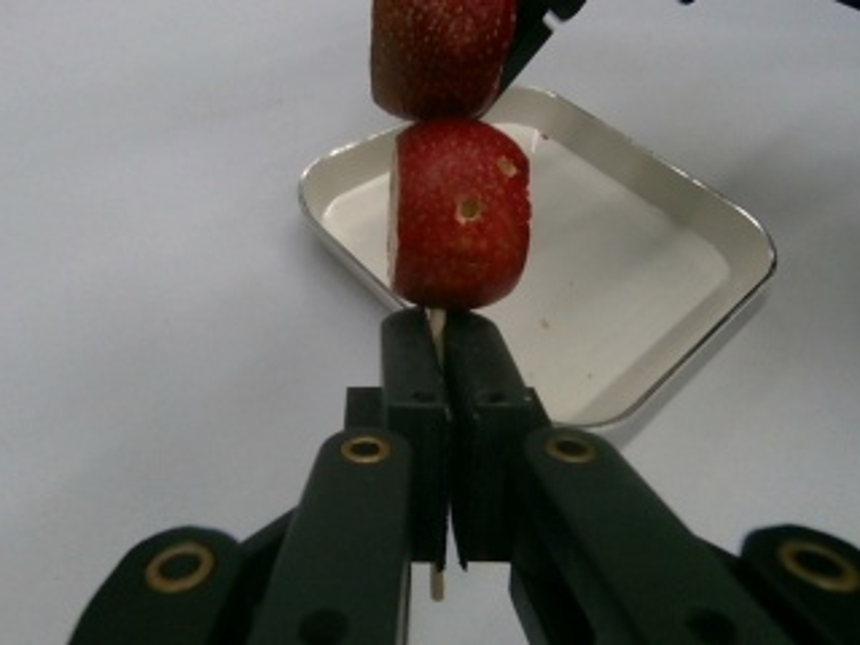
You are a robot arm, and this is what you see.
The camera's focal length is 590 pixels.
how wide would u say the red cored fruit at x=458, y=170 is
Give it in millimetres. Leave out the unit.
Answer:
22
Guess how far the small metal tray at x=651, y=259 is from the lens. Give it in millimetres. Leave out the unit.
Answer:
241
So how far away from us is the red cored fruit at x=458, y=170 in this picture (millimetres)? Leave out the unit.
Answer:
88
